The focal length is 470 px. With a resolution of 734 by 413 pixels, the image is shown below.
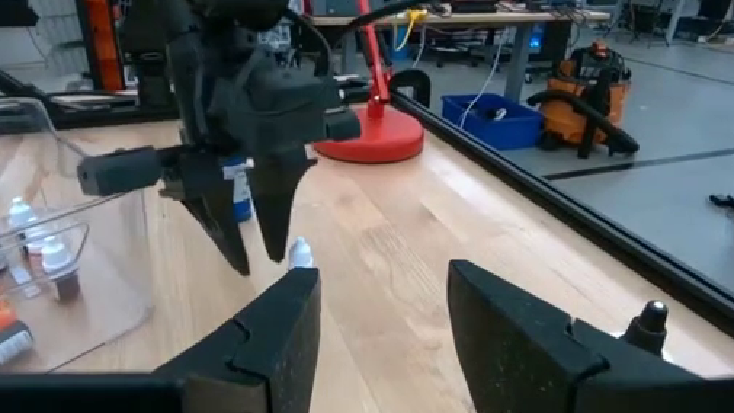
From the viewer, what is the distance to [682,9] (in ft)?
16.474

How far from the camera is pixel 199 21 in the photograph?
254mm

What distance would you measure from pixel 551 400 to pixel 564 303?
0.330m

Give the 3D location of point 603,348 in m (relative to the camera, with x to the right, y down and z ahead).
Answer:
(0.033, 0.020, 0.067)

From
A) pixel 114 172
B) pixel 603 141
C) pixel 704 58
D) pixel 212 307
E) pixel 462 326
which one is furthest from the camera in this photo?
pixel 704 58

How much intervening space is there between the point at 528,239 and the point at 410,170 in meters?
0.171

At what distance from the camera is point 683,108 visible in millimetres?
3626

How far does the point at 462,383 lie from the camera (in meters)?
0.299

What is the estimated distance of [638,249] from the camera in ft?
1.340

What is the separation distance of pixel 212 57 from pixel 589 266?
344mm

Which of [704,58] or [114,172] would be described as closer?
[114,172]

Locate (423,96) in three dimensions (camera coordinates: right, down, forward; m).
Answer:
(0.102, -0.200, 0.857)

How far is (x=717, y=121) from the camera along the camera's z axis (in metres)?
3.377

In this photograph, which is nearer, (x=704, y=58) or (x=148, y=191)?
(x=148, y=191)

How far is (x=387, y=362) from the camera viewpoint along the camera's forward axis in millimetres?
310

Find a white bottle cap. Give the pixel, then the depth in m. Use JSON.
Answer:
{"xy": [298, 253], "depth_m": 0.356}

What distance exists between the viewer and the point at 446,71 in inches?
149.50

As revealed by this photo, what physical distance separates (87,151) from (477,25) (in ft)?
7.585
